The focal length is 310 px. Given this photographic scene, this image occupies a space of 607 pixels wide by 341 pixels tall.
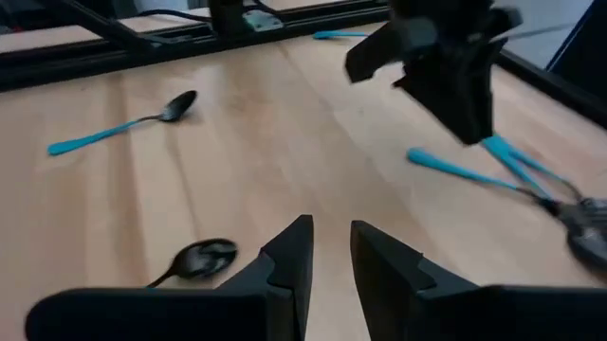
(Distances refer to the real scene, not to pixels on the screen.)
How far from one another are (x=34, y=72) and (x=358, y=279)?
1.735 ft

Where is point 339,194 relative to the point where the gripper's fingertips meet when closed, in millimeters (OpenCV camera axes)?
(22, 4, 196)

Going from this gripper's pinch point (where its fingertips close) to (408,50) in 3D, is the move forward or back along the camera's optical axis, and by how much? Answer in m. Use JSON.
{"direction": "forward", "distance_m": 0.075}

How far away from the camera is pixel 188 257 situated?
24.7cm

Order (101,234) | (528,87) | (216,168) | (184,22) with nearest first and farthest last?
(101,234)
(216,168)
(528,87)
(184,22)

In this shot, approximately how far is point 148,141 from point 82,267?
15.2 cm

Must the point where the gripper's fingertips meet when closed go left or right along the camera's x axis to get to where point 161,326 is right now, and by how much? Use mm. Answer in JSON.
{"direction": "left", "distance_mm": 27}

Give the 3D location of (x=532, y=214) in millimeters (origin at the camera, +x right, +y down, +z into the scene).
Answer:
(218, 41, 293)

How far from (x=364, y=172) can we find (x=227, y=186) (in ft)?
0.469

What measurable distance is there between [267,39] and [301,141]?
250mm

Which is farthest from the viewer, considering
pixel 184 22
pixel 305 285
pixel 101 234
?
pixel 184 22

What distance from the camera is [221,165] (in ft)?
1.076

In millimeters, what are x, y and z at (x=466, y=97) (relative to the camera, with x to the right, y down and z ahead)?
(120, -57, 228)

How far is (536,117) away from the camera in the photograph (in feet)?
1.291

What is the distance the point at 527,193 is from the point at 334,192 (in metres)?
0.195

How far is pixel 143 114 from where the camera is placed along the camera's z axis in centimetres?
38.3

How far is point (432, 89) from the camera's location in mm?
236

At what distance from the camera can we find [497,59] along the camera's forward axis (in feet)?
1.571

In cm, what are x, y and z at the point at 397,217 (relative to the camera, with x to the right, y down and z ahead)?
(8.6, 4.2, 28.8)

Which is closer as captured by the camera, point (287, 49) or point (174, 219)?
point (174, 219)

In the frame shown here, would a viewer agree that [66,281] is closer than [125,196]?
Yes

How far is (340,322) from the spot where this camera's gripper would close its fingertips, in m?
0.150

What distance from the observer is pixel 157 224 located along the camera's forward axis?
10.96 inches

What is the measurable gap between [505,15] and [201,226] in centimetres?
31.3

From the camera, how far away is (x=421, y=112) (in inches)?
15.60

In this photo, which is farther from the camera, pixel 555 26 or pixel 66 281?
pixel 555 26

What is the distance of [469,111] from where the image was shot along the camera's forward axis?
0.231 meters
